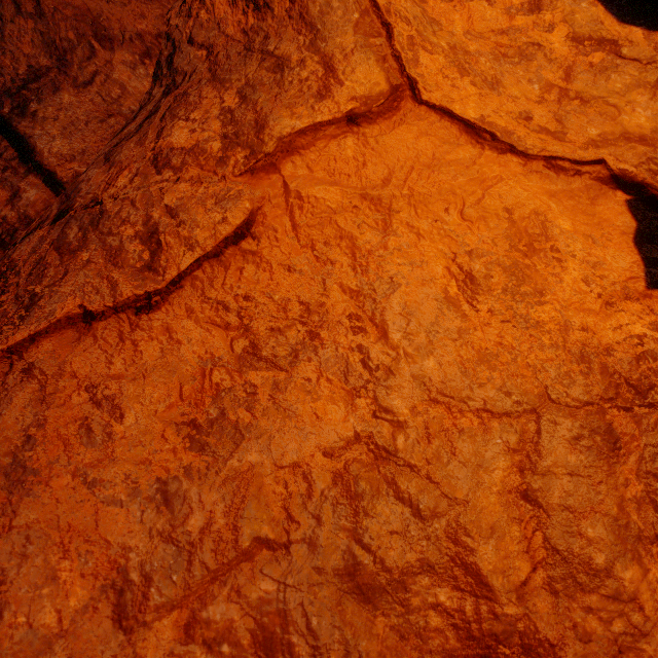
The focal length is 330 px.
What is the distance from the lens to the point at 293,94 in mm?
1108

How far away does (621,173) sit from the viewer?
3.48ft

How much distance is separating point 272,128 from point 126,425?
0.98 metres

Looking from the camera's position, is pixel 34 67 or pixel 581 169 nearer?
pixel 581 169

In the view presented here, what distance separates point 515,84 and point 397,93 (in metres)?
0.46

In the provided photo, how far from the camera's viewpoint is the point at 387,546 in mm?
790

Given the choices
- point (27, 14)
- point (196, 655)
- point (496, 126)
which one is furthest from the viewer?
point (27, 14)

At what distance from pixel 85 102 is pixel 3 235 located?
712 mm

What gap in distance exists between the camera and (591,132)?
111 centimetres

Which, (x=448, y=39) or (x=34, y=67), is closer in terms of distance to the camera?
(x=448, y=39)

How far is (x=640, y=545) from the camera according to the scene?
0.81m

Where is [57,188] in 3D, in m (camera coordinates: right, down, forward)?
(-1.06, -0.55, 1.28)

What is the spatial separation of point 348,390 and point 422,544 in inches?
15.9

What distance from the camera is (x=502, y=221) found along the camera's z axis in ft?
3.25

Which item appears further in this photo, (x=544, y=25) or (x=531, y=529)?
(x=544, y=25)

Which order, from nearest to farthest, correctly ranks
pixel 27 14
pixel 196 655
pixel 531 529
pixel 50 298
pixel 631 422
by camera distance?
1. pixel 196 655
2. pixel 531 529
3. pixel 631 422
4. pixel 50 298
5. pixel 27 14

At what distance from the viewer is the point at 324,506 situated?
81 centimetres

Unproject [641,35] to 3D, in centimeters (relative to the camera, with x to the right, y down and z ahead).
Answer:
(109, -103, 115)

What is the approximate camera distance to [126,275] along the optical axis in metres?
1.00

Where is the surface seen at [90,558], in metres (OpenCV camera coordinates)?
(-0.53, 0.51, 0.73)

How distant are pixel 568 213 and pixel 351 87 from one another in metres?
0.80

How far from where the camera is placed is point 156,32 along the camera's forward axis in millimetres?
1510

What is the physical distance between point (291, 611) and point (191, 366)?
0.63 metres
